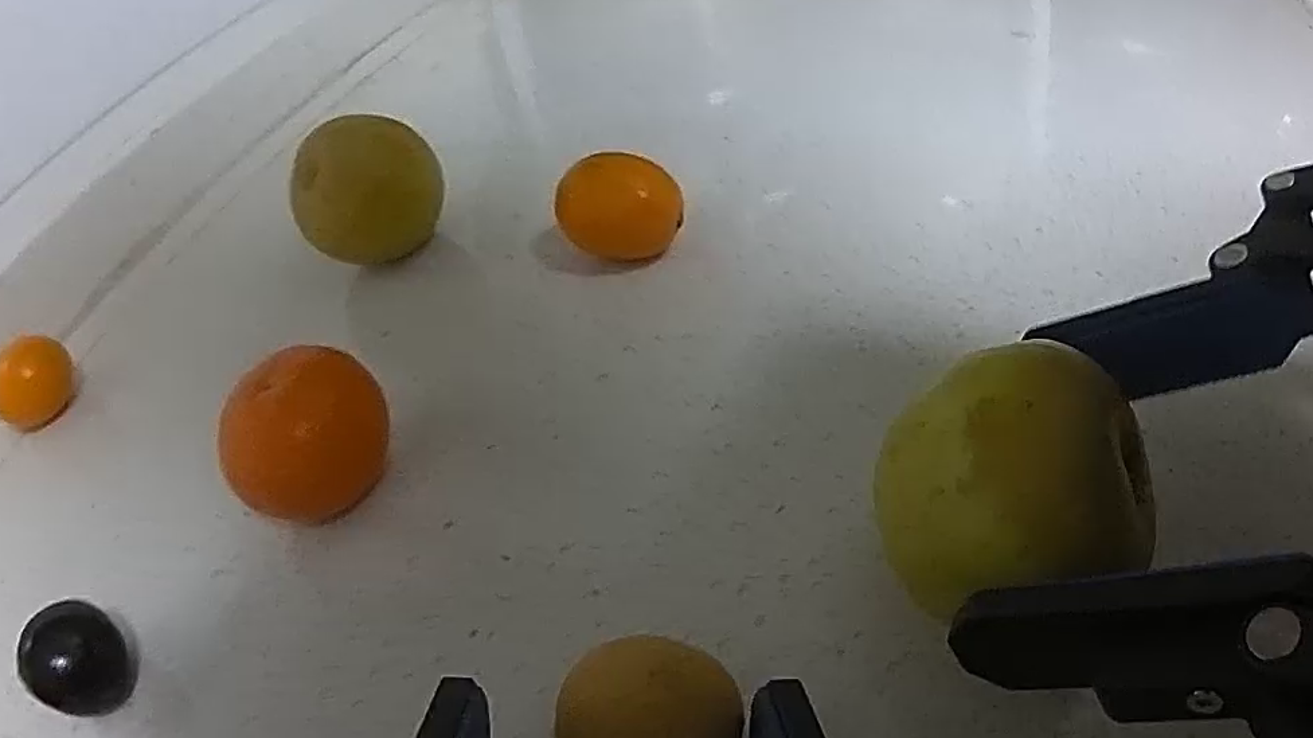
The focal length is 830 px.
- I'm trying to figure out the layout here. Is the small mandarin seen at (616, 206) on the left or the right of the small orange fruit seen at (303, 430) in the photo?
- right
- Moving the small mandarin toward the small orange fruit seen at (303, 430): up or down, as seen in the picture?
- down
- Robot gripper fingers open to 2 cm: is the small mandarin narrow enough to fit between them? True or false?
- false
